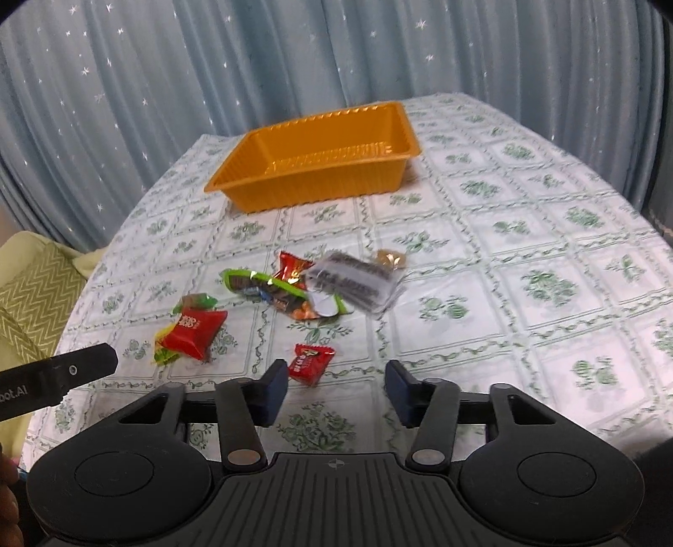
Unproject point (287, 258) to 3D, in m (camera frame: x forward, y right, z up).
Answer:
(0.302, -0.047, 0.032)

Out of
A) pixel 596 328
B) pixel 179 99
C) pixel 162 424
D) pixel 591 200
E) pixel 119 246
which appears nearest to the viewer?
pixel 162 424

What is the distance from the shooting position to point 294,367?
222 mm

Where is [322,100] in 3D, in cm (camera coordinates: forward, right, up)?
(74.1, -3.5, 51.4)

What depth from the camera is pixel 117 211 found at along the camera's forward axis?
984mm

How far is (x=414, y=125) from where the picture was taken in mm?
537

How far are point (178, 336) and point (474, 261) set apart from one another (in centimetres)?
27.0

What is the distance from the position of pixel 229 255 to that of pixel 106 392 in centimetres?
21.6

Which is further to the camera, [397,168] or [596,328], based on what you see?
[397,168]

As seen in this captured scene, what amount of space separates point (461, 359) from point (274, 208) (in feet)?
1.037

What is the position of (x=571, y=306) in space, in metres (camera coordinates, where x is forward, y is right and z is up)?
(0.204, 0.193, -0.013)

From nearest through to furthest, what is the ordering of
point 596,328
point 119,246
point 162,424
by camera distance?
1. point 162,424
2. point 596,328
3. point 119,246

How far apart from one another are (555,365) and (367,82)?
0.849 m

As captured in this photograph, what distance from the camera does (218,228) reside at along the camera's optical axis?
1.373ft

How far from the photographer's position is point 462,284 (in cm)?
25.1

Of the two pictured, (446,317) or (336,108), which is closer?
(446,317)

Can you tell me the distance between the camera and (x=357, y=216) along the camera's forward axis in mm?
358

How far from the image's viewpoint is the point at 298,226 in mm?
372

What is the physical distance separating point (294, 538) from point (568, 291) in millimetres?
274

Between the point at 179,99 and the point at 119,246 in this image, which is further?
the point at 179,99

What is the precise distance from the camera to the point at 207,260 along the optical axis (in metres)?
0.368

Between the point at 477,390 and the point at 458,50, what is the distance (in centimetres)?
89.3

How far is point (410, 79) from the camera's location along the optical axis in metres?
0.721
